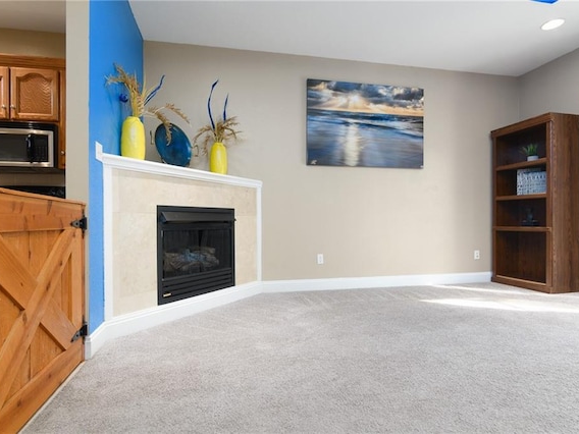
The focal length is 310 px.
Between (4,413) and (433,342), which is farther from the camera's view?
(433,342)

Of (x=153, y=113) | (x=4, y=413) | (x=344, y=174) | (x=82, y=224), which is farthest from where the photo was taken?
(x=344, y=174)

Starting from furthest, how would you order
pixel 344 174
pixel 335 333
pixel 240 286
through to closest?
pixel 344 174, pixel 240 286, pixel 335 333

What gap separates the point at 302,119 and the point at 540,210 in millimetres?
3035

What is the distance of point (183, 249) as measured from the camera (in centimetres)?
262

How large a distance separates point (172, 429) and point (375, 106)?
3562mm

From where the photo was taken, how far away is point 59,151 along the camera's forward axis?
9.01 feet

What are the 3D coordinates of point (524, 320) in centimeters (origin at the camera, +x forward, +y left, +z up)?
(238, -175, -77)

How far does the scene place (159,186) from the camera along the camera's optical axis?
7.66 ft

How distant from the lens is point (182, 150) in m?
2.88

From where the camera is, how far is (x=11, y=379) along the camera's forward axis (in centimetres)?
105

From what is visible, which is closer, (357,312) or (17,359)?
(17,359)

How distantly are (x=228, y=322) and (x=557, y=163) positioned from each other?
12.0 feet

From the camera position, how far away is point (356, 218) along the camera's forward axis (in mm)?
3631

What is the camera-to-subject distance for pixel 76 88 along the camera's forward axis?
1.68 meters

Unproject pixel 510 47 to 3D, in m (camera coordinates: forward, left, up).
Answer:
(3.40, -2.35, 1.81)

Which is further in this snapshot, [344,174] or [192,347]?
[344,174]

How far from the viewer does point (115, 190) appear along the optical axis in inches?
80.0

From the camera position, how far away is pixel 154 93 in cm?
309

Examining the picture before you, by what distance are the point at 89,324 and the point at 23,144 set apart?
1.94 m

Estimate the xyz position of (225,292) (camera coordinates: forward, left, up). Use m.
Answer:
(2.88, 0.59, -0.70)

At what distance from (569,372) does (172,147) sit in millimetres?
3121

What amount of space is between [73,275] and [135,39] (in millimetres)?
2309
